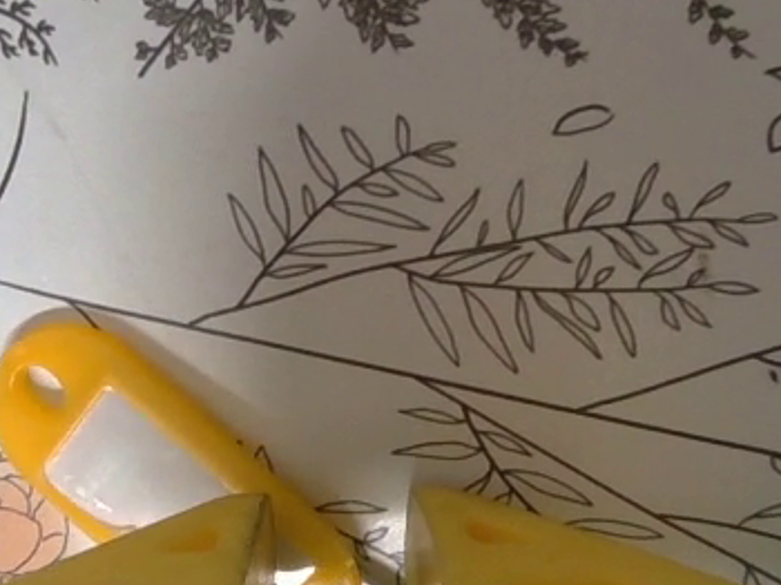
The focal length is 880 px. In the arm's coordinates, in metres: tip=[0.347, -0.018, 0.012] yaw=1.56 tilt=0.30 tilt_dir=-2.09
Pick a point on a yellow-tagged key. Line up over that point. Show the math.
Yellow-tagged key: pixel (175, 461)
Where the gripper would land: (345, 526)
Offset right in the picture ~ -0.019 m
Offset up in the picture ~ 0.006 m
Picture right, in the arm's axes = (cos(yaw), sin(yaw)) = (cos(1.56), sin(1.56)) = (0.011, 1.000)
Picture up, in the arm's axes = (-sin(yaw), cos(yaw)) = (-1.000, 0.011)
Move = offset right * picture right + offset up * picture up = -0.019 * (0.011, 1.000) + 0.006 * (-1.000, 0.011) = (-0.006, -0.019) m
New position = tip + move = (0.347, -0.018) + (-0.006, -0.019) = (0.341, -0.037) m
Distance to move = sqrt((-0.006)**2 + (-0.019)**2) = 0.01992 m
Lined up before the move (within 0.02 m)? 0.01992 < 0.02, so yes
